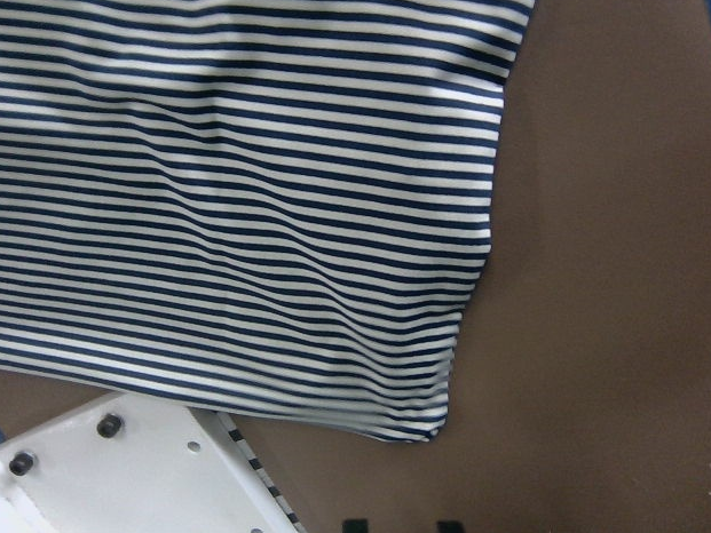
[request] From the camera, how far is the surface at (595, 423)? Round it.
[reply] 26 cm
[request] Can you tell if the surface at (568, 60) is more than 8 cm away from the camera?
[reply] yes
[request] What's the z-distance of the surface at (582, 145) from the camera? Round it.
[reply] 21 cm
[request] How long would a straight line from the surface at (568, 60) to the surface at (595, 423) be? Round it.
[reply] 17 cm
